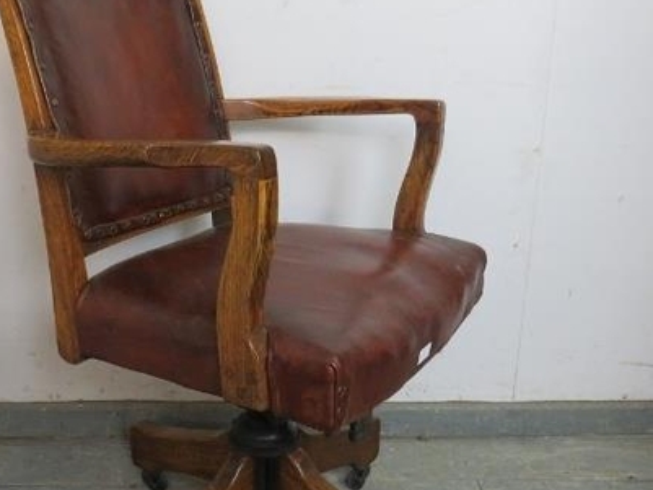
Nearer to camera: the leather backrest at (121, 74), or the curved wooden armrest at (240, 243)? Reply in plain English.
Of the two, the leather backrest at (121, 74) and the curved wooden armrest at (240, 243), the one nearest the camera is the curved wooden armrest.

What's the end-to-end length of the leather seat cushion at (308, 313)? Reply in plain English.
The maximum extent of the leather seat cushion at (308, 313) is roughly 0.52 m.

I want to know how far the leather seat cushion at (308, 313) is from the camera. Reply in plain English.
Relative to the camera, the leather seat cushion at (308, 313) sits at a depth of 1.70 m.

